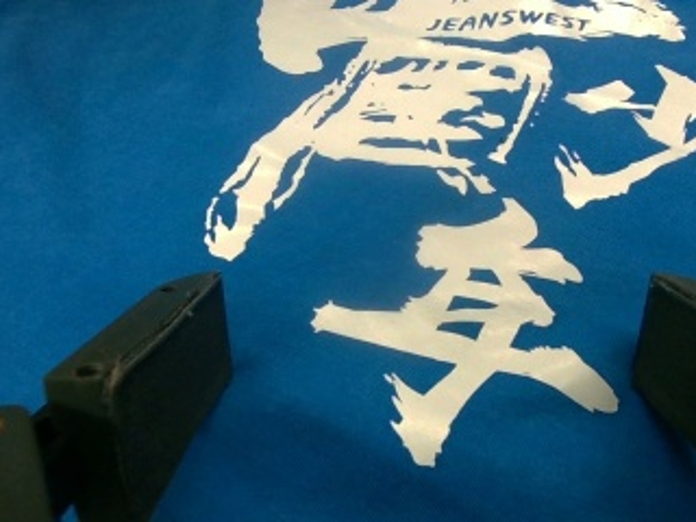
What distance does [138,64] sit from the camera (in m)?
0.156

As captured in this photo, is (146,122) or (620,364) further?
(146,122)

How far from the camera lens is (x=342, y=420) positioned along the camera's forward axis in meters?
0.079

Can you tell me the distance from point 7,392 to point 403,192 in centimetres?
9.0

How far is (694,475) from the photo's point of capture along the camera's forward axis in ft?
0.231

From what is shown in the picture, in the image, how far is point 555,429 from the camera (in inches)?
3.36

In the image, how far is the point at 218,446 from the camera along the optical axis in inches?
3.11

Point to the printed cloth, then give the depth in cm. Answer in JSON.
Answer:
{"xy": [90, 164], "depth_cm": 13.4}

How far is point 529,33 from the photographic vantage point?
0.498 feet

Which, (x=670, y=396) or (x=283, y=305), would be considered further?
(x=283, y=305)

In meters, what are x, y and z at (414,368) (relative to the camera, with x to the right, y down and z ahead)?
(0.014, 0.022, 0.095)

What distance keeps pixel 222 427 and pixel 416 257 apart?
54 mm

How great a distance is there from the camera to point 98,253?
115 mm

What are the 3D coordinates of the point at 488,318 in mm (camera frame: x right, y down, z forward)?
(30, 12, 99)

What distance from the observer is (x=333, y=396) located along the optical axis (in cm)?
9.0

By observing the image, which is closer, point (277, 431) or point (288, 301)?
point (277, 431)

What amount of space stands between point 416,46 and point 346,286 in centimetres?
9.1

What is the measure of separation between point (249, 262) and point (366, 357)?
37 mm
